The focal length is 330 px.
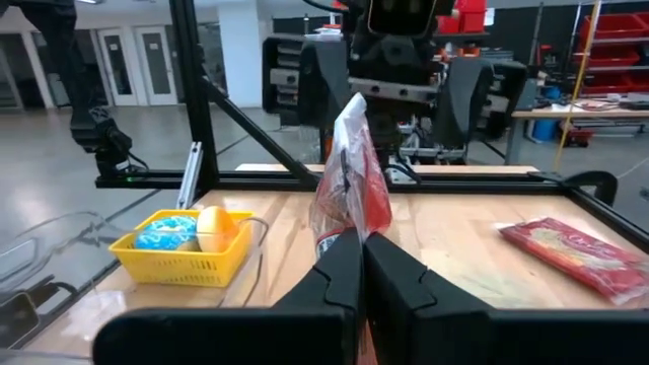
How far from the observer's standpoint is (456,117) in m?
0.176

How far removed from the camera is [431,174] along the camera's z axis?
0.705m

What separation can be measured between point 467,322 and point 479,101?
0.200m

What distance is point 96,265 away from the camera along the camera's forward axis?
442mm

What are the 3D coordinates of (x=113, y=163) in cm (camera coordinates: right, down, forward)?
(-47.7, -4.4, 72.6)

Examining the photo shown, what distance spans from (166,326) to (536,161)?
149.56 inches

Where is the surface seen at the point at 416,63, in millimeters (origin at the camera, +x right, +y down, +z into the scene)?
(63, -84, 229)

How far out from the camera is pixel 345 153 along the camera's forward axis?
0.110 m

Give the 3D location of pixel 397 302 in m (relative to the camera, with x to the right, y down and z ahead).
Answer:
(0.014, 0.024, 0.066)

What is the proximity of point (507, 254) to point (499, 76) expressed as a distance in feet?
1.013

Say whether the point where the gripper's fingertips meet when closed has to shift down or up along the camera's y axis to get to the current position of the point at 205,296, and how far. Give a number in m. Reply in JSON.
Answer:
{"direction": "down", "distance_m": 0.117}

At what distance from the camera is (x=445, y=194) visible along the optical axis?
2.127ft

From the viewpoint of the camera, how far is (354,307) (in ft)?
0.194

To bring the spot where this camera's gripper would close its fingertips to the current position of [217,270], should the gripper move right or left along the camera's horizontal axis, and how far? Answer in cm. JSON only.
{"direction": "left", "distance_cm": 13.9}

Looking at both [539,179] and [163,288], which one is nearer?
[163,288]

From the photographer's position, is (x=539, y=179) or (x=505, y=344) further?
(x=539, y=179)

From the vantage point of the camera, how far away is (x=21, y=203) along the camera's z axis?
8.988 feet

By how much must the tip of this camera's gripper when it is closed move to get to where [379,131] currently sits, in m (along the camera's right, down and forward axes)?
(0.034, -0.061, 0.160)

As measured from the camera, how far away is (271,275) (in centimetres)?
42.7

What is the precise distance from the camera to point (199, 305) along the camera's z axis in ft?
1.230

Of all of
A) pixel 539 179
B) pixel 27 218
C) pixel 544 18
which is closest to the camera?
pixel 539 179

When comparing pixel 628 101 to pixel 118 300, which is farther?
pixel 628 101

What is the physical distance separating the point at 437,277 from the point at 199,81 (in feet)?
2.171

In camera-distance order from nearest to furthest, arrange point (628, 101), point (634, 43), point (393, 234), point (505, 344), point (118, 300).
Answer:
1. point (505, 344)
2. point (118, 300)
3. point (393, 234)
4. point (628, 101)
5. point (634, 43)

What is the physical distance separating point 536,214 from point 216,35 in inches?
201.12

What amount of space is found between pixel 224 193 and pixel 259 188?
7.4cm

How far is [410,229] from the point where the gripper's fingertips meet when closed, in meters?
0.438
